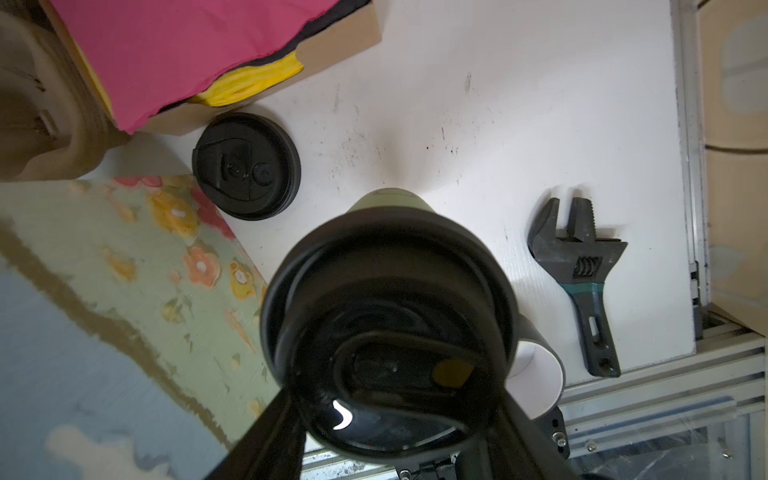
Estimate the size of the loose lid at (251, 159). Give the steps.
Actual span: about 8.6 cm
Endpoints: (222, 210), (273, 122)
Span in pixels = sqrt((273 - 222)^2 + (210 - 122)^2) = 102 px
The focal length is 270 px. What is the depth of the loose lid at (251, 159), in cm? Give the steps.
Distance = focal length * actual span / span in pixels = 270 * 8.6 / 102 = 22.8 cm
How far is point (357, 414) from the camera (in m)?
0.09
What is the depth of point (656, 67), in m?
0.23
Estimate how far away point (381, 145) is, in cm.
24.7
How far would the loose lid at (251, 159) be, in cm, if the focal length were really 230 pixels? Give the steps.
Distance = focal length * actual span / span in pixels = 230 * 8.6 / 102 = 19.4 cm
